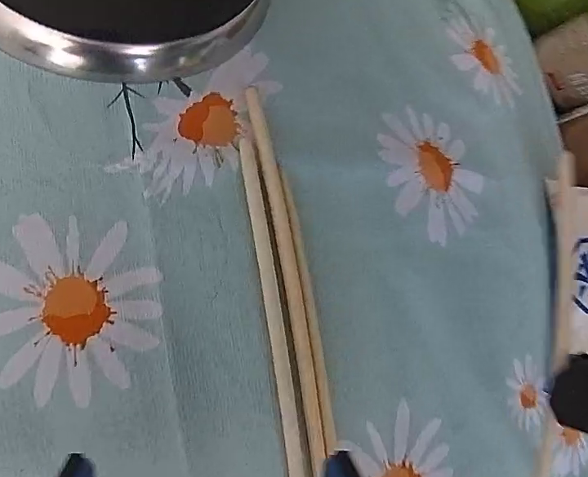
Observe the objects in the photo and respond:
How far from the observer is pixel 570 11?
0.850ft

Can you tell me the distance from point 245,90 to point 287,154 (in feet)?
0.09

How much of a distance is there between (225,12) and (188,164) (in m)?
0.05

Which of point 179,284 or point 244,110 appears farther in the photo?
point 244,110

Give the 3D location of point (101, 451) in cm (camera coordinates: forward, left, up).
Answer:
(12.4, 5.3, -5.8)

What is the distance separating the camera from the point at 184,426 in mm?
137

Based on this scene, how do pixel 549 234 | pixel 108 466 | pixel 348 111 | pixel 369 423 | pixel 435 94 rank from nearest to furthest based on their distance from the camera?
pixel 108 466 → pixel 369 423 → pixel 348 111 → pixel 435 94 → pixel 549 234

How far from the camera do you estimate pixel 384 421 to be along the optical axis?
0.17 meters

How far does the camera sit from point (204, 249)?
0.15 metres

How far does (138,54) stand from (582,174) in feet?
0.79

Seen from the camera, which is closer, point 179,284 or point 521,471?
point 179,284

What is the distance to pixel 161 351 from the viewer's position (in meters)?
0.14

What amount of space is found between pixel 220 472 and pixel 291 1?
0.596 ft

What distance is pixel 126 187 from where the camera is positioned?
0.476 ft

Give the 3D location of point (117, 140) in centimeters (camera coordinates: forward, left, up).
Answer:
(14.7, 5.3, 3.2)

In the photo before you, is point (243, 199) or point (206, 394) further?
point (243, 199)

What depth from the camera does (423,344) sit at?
0.617 feet

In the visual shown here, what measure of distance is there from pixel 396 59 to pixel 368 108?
1.46 inches

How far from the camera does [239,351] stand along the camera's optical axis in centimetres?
15.1

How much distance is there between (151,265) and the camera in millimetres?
143

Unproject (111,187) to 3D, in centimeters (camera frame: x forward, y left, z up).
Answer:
(14.3, 5.3, 1.7)

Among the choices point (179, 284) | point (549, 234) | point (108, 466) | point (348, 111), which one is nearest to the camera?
point (108, 466)

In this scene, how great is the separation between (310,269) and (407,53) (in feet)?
0.40
